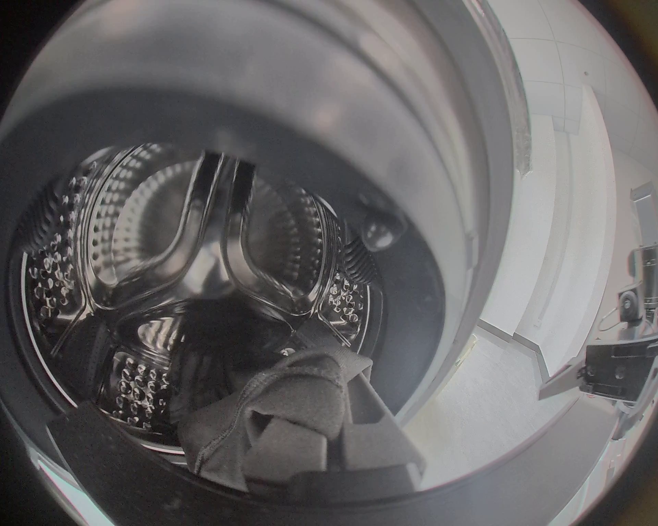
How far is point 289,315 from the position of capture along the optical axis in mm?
369

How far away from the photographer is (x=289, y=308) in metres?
0.367

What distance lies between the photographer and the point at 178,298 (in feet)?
0.752

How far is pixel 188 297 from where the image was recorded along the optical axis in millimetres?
239

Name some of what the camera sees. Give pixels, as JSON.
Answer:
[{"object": "cloth", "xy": [288, 418]}, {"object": "steel drum", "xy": [206, 260]}]

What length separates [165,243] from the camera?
0.687ft
